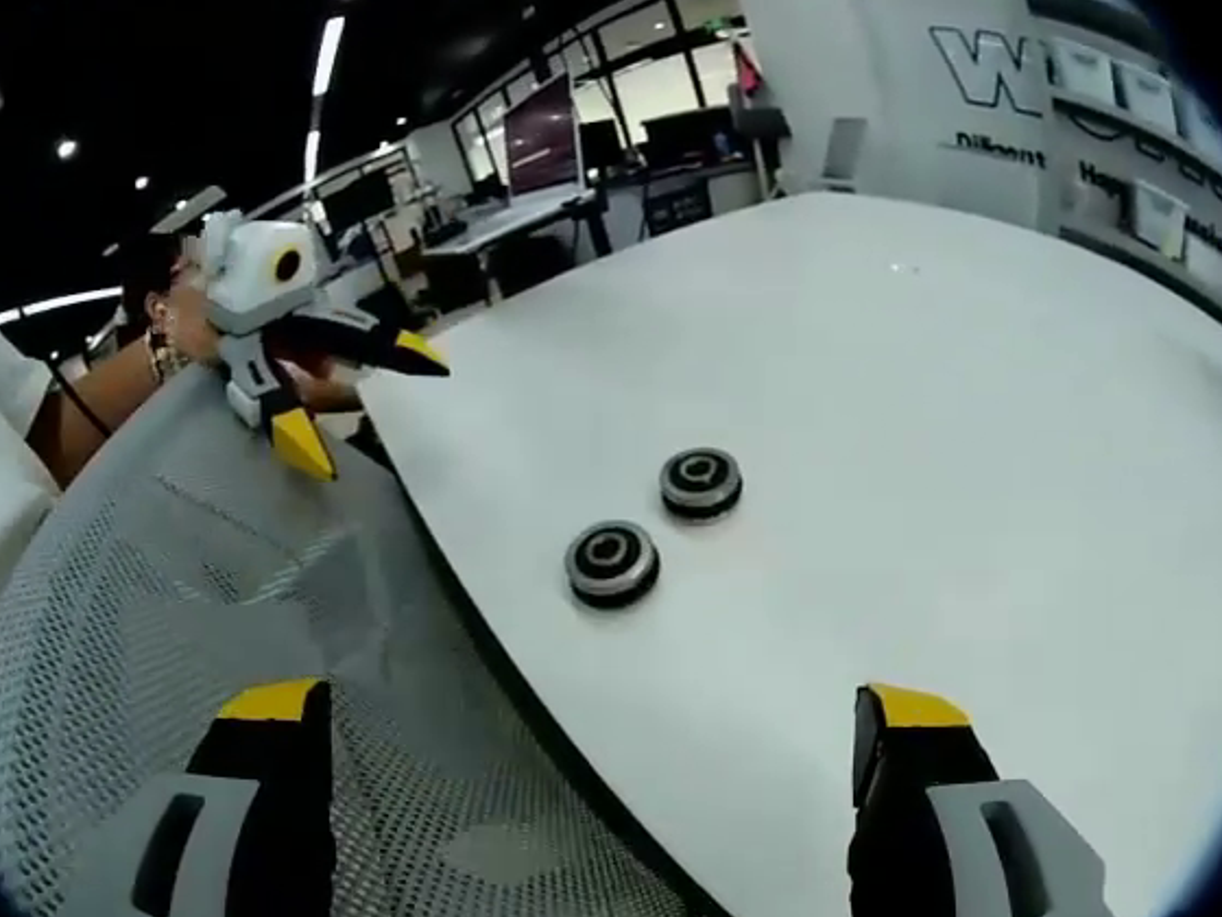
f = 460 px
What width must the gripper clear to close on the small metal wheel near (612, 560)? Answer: About 4.3 centimetres, judging by the image.
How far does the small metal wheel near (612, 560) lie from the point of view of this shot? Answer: 20.2 centimetres, roughly.
